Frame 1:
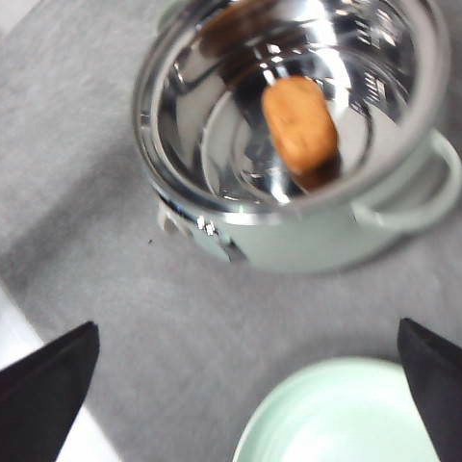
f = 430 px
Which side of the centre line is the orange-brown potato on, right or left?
right
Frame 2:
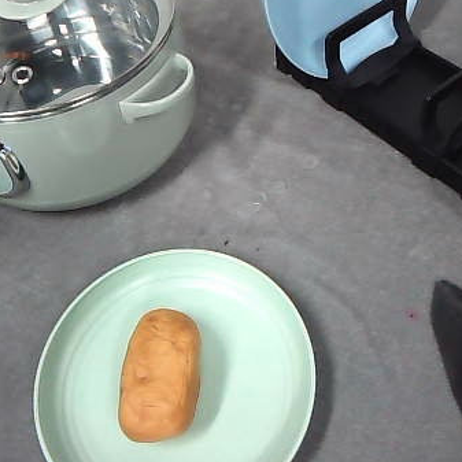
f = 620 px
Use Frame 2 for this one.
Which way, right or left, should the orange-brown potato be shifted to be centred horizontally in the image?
right
